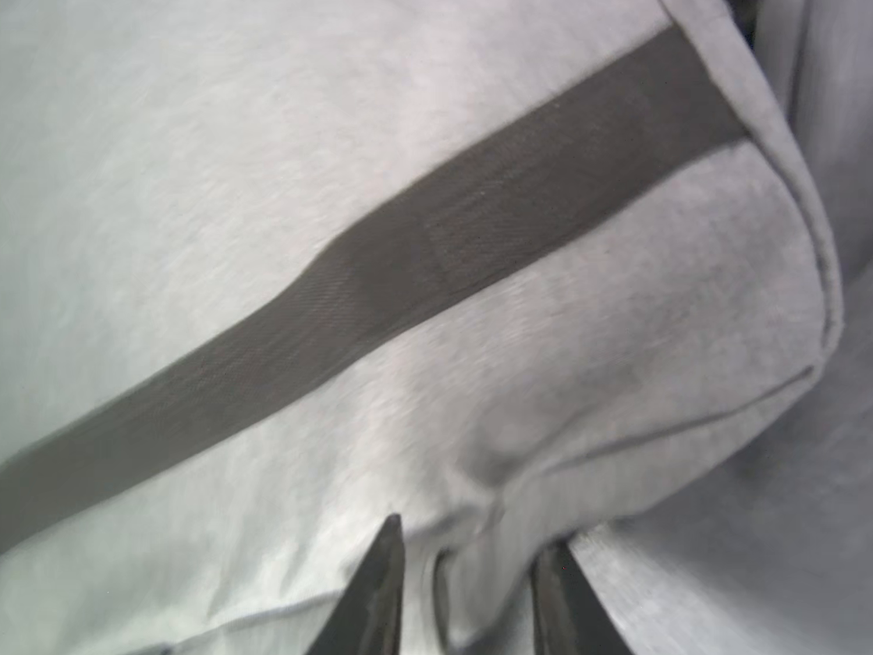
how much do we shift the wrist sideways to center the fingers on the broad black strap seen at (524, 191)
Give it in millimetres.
Probably 19 mm right.
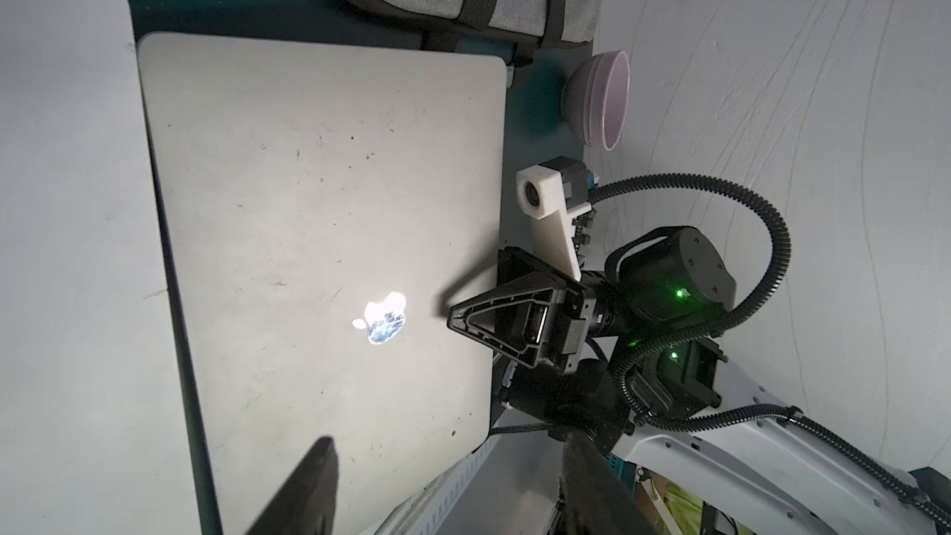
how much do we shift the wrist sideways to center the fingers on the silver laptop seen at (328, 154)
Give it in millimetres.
Probably 65 mm left.
